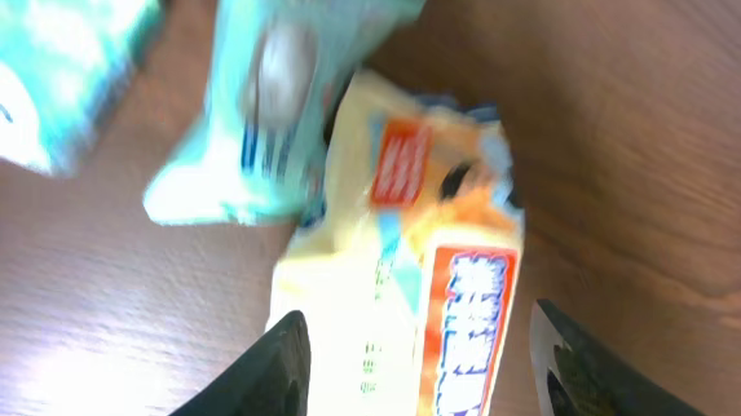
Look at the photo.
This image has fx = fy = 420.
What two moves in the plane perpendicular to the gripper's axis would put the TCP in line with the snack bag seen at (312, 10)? left 1.5 inches and up 2.6 inches
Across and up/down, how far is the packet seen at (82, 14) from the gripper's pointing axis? left 4.3 inches and up 2.6 inches
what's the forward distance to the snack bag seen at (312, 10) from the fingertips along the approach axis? roughly 3.9 inches
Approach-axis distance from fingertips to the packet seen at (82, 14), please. roughly 3.0 inches
